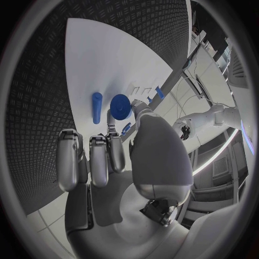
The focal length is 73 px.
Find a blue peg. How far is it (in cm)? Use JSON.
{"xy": [97, 107], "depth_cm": 9.5}
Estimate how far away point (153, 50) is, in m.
0.106
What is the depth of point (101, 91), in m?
0.100
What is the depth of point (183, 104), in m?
1.272
